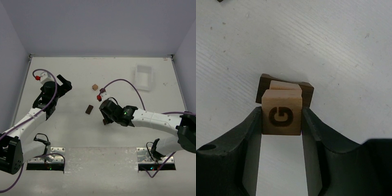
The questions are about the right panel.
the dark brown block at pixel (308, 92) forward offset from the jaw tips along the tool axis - 3.5 cm
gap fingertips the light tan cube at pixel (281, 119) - 1.2 cm
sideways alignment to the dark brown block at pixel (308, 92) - Right by 2.5 cm
